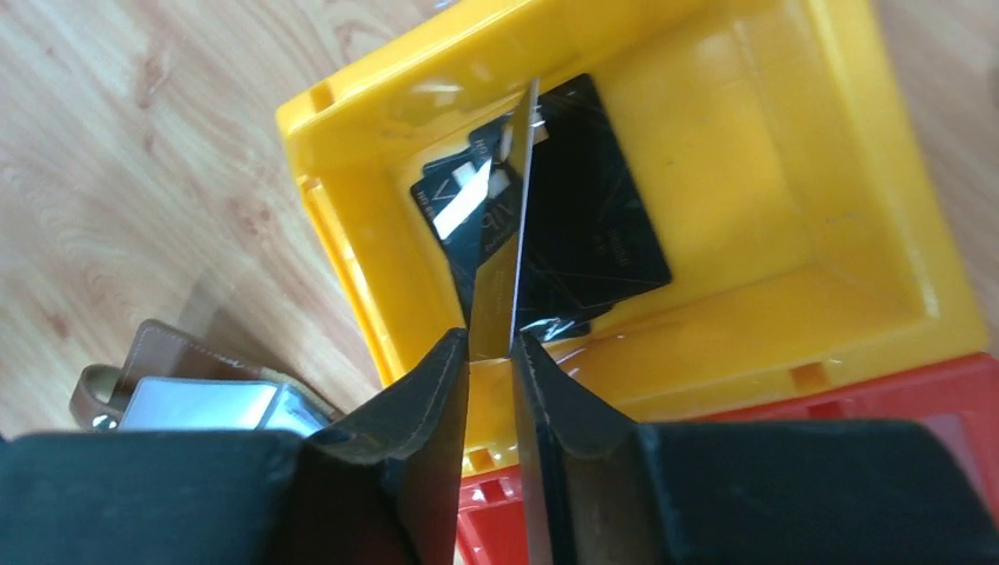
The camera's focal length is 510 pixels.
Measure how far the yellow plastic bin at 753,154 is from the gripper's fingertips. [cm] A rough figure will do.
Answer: 12
